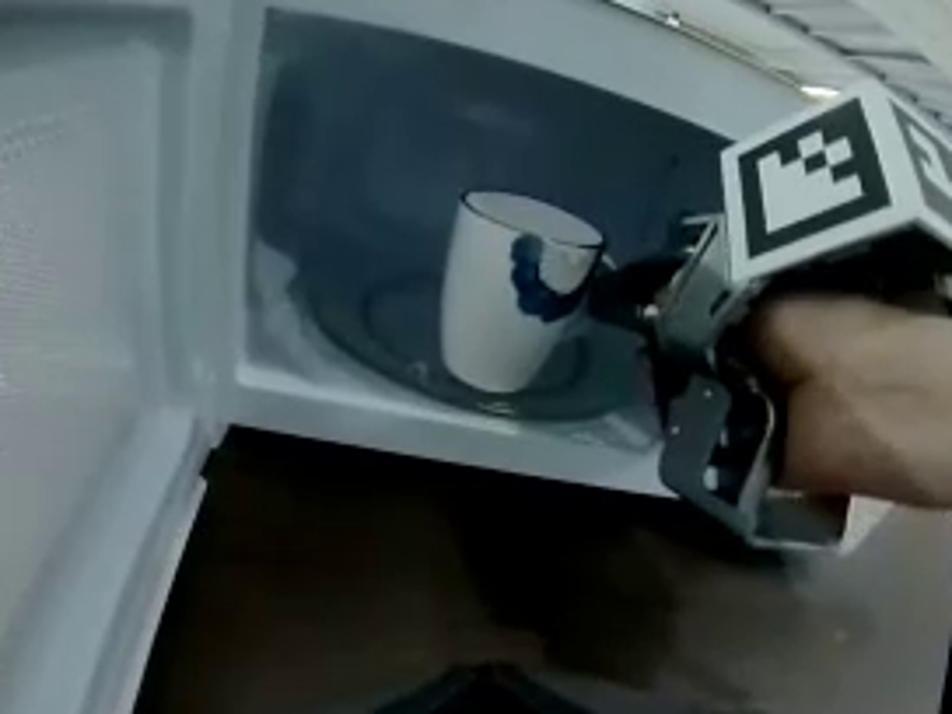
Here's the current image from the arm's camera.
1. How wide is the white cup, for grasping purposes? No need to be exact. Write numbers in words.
Seven centimetres.
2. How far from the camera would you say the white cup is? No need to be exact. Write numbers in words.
Twenty-five centimetres.
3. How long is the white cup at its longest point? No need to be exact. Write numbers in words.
Eleven centimetres.
